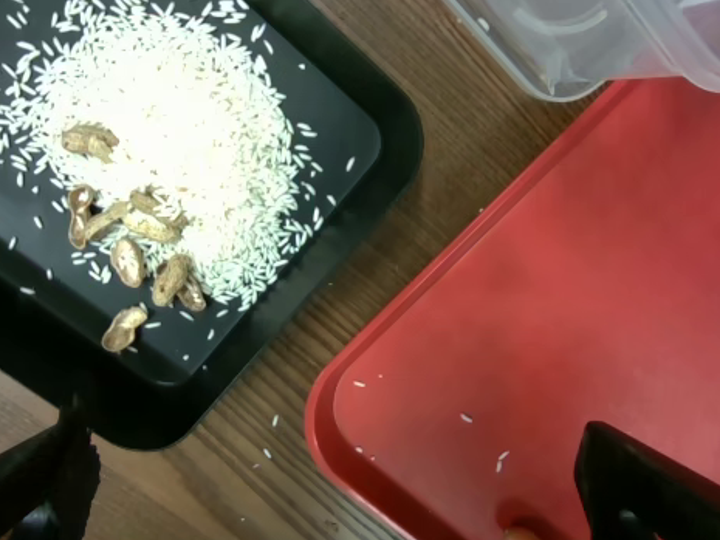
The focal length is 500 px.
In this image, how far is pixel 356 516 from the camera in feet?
0.917

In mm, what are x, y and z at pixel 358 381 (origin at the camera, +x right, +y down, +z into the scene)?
(-1, 56, 255)

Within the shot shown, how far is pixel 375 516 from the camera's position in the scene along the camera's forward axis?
28.0cm

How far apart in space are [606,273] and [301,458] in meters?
0.183

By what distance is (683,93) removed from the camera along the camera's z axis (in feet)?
0.764

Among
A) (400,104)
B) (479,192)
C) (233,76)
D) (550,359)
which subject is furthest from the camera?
(550,359)

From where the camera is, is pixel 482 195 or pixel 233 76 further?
pixel 482 195

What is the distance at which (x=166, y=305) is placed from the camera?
234 millimetres

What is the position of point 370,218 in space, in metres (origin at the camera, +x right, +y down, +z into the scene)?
(0.004, -0.021, 0.209)

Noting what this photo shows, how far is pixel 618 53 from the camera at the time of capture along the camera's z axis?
0.214 metres

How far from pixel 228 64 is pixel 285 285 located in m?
0.099

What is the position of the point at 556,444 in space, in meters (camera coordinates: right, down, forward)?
(0.106, 0.095, 0.276)

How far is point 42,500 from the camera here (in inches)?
3.04

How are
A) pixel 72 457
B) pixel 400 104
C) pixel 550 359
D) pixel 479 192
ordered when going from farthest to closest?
1. pixel 550 359
2. pixel 479 192
3. pixel 400 104
4. pixel 72 457

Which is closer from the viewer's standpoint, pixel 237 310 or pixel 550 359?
pixel 237 310

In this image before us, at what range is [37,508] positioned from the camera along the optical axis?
3.02 inches

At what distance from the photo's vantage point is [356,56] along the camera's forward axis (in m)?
0.182

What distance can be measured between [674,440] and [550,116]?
0.191m

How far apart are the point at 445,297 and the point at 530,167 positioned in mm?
71

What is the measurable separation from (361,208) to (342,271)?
0.034m

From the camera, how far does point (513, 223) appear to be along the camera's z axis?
0.790 ft

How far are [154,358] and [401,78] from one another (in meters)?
0.175

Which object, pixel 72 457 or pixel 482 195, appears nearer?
pixel 72 457
